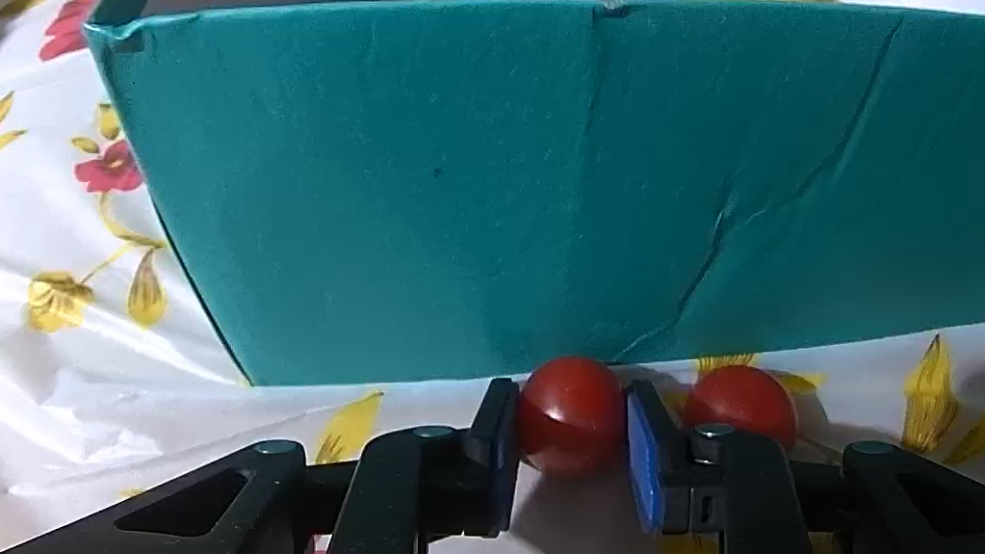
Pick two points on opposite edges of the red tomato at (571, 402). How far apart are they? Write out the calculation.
Real size ≈ 2.5 cm
Edges: (571, 356), (571, 476)
Size in the image = 476 - 356 = 120 px
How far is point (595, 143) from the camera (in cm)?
11.4
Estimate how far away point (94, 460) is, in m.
0.147
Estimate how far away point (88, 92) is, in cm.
24.1
